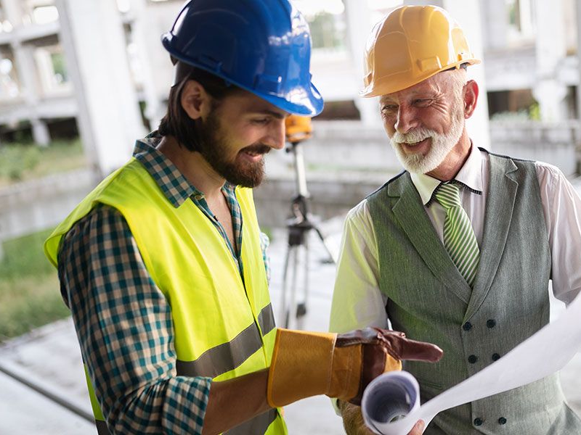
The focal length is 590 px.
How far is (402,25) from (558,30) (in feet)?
44.0

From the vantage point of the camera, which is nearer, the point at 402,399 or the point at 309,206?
the point at 402,399

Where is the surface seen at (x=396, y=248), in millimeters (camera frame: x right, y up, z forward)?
(260, -76, 1452)

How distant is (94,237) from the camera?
1084 mm

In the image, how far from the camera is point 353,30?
1341 cm

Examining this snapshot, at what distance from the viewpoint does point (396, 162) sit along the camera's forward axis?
12.5m

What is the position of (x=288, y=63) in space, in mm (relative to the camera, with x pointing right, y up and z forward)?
(-4, 324, 1249)

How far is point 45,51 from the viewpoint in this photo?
2426 cm

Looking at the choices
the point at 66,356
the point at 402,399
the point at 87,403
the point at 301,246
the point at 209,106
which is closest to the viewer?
the point at 402,399

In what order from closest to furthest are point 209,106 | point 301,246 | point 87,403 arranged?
point 209,106
point 87,403
point 301,246

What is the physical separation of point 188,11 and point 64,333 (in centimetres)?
377

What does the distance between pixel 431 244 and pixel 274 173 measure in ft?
35.5

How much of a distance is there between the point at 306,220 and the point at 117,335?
8.14ft

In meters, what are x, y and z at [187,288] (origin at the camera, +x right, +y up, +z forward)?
(-0.20, -0.14, 1.19)

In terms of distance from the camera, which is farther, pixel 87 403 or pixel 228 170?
pixel 87 403

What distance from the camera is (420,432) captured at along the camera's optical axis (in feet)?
3.73

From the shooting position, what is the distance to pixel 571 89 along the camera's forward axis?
1407cm

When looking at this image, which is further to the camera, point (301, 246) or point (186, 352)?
point (301, 246)

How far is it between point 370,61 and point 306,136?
5.62 ft

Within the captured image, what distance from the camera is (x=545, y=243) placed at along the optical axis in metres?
1.40

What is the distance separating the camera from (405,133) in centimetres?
150

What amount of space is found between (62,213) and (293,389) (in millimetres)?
12333

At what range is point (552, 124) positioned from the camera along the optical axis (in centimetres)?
953
